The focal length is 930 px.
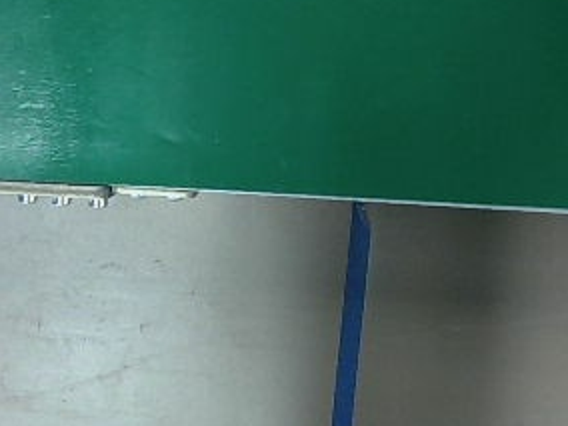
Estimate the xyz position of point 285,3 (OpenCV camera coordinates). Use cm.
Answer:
(0.0, -8.3, 36.4)

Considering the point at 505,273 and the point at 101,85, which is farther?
the point at 505,273

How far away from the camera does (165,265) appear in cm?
44.6

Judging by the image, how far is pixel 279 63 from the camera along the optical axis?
36.7 cm

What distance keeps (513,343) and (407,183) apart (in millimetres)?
126

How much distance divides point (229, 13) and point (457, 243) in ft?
0.531

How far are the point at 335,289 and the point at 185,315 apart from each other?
0.074 meters

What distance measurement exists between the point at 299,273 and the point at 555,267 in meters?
0.123

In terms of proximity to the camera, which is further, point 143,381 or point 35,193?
point 143,381

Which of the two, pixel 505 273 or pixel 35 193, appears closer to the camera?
pixel 35 193

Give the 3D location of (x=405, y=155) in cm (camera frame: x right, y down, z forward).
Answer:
(4.8, -2.3, 37.1)

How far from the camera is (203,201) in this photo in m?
0.441

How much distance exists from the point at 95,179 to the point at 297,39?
0.320ft

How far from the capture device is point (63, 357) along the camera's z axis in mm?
452

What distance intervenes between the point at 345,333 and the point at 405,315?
0.030 meters

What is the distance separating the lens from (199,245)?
0.444 meters

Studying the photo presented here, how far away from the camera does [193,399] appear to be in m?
0.455

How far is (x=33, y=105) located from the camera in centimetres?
36.6

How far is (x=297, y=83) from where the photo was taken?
1.206 feet

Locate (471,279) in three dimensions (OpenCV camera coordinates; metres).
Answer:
(0.090, 0.032, 0.448)

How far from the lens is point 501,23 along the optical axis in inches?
14.42
